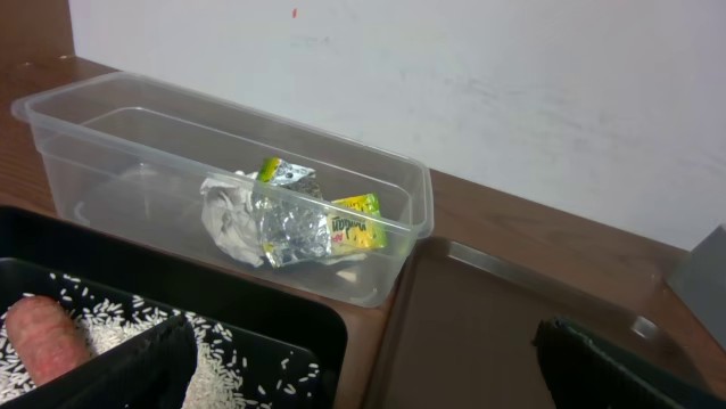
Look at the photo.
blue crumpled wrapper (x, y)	Blue crumpled wrapper not visible
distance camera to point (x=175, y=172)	0.272 meters
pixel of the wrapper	(x=357, y=227)
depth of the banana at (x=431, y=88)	Can't see any banana
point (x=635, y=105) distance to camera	0.533 meters
